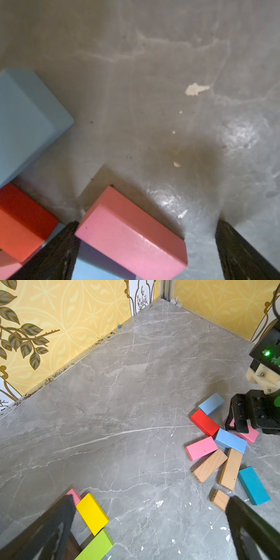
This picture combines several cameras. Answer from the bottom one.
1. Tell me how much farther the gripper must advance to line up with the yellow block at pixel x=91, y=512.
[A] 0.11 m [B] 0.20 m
A
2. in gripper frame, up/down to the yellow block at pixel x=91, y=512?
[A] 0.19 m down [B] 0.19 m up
A
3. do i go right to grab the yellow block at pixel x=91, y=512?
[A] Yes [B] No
B
